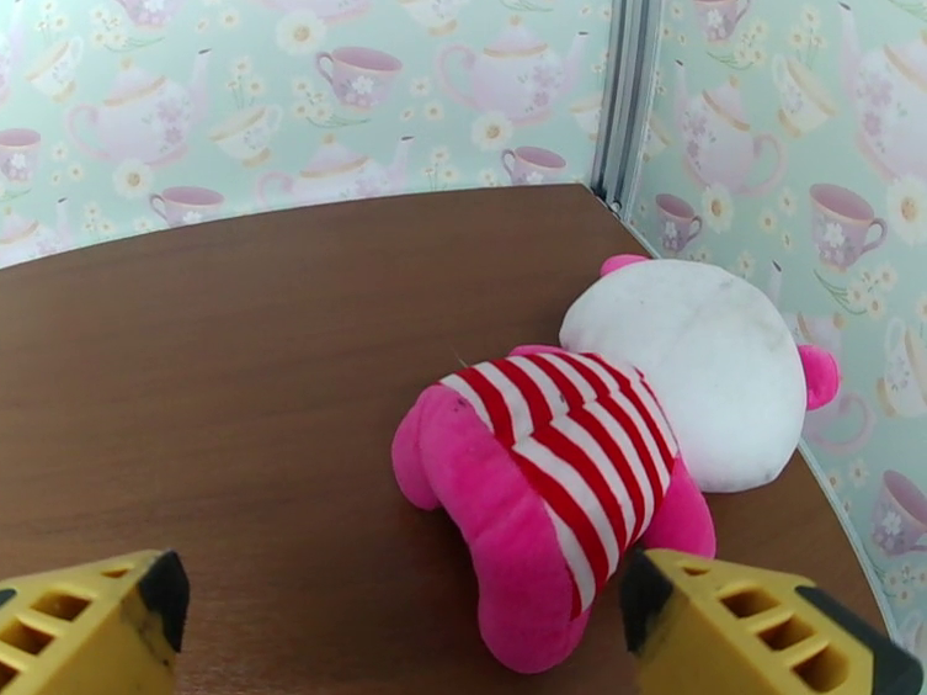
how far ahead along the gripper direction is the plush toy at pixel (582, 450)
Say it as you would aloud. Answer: Six centimetres
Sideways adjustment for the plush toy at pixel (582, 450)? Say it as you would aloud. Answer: Right five centimetres
